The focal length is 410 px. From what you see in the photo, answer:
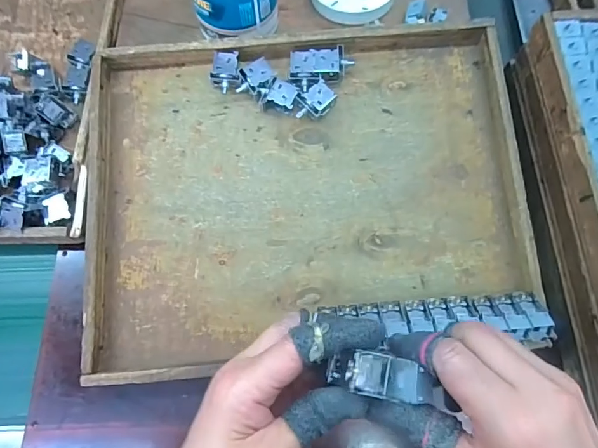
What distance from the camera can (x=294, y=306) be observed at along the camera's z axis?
46.6 centimetres

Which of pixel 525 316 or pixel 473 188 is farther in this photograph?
pixel 473 188

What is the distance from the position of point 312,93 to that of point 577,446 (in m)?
0.413

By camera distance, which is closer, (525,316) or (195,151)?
(525,316)

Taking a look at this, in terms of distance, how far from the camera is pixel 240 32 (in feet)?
1.689

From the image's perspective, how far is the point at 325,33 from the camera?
0.499 metres

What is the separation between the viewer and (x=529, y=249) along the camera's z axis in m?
0.451

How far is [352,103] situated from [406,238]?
0.593 feet

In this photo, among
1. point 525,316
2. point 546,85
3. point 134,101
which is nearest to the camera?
point 525,316

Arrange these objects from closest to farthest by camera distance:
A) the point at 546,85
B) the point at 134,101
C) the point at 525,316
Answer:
1. the point at 525,316
2. the point at 546,85
3. the point at 134,101

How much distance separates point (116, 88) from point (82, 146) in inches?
3.37

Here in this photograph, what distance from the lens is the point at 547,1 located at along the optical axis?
58.9cm

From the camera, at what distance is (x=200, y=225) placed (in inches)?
19.03

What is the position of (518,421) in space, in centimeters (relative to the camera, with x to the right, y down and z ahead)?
(10.1, 9.0, 18.6)

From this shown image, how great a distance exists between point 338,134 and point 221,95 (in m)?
0.155

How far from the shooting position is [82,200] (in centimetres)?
49.2

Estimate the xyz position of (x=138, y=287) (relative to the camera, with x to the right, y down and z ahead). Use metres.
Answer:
(-0.185, 0.073, 0.468)

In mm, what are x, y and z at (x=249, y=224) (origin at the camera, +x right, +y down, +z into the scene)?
(-59, 1, 485)

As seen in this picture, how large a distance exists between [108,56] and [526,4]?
58.3 cm

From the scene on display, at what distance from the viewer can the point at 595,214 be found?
396 millimetres

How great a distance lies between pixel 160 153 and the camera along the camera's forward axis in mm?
495

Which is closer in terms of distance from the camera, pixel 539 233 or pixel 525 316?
pixel 525 316

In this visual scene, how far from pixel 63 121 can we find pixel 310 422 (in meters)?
0.496
